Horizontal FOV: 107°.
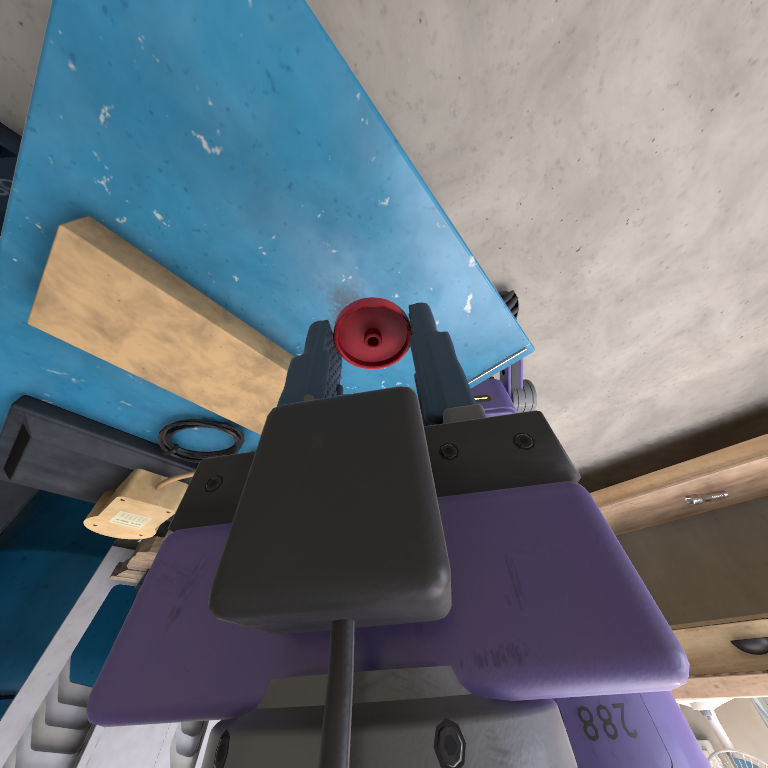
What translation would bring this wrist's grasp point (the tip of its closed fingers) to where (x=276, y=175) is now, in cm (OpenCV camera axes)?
(-7.3, -12.6, 5.3)

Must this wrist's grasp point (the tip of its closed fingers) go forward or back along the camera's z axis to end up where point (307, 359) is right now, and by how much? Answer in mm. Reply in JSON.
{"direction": "back", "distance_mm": 33}

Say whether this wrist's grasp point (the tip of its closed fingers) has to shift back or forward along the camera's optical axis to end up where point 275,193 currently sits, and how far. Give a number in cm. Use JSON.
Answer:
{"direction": "forward", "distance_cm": 6.0}

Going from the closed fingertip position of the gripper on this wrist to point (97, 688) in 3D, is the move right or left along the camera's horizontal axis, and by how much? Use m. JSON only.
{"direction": "left", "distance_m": 0.042}

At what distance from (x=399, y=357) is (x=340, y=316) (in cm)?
4.0

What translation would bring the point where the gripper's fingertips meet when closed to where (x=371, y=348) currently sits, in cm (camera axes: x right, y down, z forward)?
(-0.1, 0.8, -0.4)

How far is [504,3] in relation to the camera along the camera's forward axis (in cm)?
49.9

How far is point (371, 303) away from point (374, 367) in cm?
4.0

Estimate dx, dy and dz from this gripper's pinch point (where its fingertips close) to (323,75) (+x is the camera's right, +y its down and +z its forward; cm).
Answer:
(-3.2, -16.4, 2.0)

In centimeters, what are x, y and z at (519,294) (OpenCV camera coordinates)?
(42.0, -27.7, 87.6)

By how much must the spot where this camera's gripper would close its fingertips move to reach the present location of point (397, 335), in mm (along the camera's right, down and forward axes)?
(13, 1, -1)

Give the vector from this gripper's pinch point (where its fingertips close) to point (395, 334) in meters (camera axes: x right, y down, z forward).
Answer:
(0.012, 0.000, -0.001)

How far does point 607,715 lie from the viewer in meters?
0.30

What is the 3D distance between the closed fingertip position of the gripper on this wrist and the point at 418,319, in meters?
0.03

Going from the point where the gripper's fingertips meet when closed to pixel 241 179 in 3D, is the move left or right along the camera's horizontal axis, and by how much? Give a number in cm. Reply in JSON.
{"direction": "left", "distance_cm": 9.9}

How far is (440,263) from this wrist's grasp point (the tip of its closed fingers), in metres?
0.14

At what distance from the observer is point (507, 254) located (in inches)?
31.20

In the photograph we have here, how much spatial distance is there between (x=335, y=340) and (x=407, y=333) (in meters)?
0.04

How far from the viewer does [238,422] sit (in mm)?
346

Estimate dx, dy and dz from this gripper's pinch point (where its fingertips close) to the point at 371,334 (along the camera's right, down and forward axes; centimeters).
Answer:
(0.0, 0.2, -1.0)
